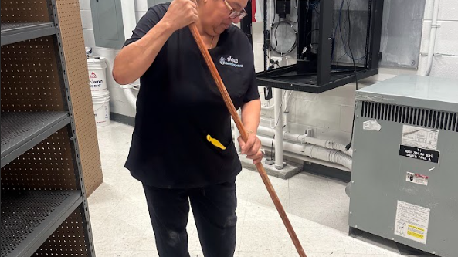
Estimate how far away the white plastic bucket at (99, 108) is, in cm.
475.4
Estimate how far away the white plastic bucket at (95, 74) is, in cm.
465.6
